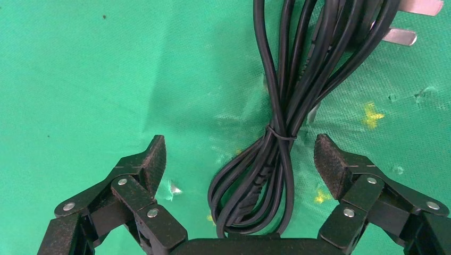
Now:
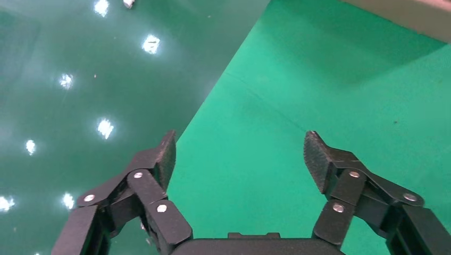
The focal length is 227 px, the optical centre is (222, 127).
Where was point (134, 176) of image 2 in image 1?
on the gripper
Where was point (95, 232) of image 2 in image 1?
on the gripper
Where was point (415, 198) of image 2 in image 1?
on the gripper
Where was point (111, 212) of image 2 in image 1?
on the gripper
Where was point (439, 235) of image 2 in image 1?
on the gripper
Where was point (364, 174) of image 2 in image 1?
on the gripper
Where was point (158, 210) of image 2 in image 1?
on the gripper
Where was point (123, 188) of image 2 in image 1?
on the gripper
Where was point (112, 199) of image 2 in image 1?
on the gripper
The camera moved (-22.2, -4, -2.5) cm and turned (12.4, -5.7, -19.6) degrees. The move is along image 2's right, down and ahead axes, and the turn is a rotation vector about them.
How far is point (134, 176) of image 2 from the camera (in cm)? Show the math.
In image 1: it moves with the camera, so can't triangulate
Estimated depth ≈ 10.8 cm
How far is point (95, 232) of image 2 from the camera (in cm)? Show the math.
In image 1: it moves with the camera, so can't triangulate
Estimated depth ≈ 8.8 cm
